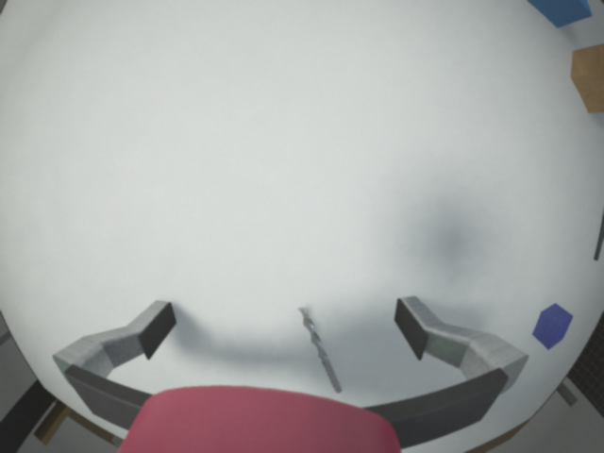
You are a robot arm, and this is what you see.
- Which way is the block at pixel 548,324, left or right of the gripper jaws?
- right
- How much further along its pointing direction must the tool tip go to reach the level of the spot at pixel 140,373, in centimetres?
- 0.6 cm
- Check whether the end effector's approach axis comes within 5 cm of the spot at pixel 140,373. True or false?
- false
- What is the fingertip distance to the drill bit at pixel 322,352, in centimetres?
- 2.9 cm
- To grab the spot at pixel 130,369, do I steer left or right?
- left
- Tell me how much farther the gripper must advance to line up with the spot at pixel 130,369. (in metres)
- 0.006 m
